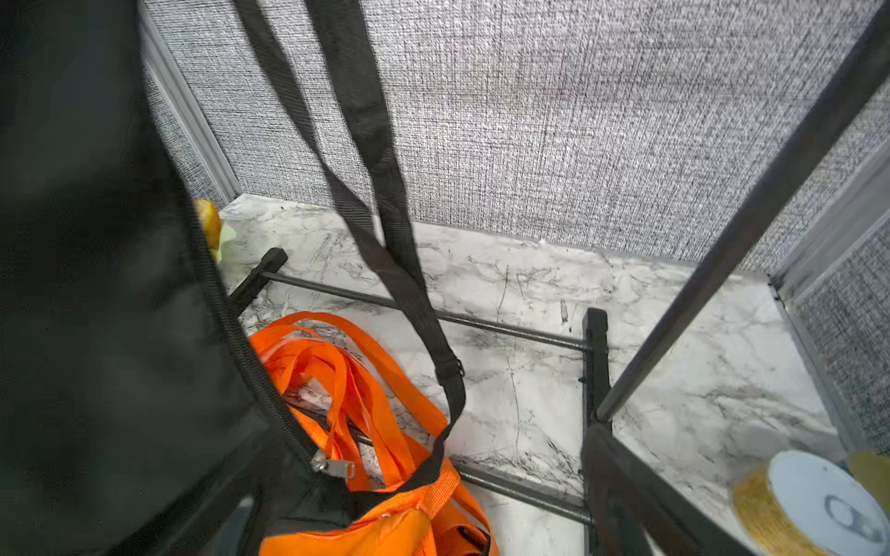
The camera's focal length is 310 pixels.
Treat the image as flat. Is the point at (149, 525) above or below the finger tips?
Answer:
below
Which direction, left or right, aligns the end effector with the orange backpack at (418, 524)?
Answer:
left
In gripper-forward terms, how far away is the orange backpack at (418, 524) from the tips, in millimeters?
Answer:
70
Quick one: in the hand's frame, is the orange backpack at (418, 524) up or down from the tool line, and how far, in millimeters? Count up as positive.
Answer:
-181
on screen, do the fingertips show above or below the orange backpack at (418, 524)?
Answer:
above
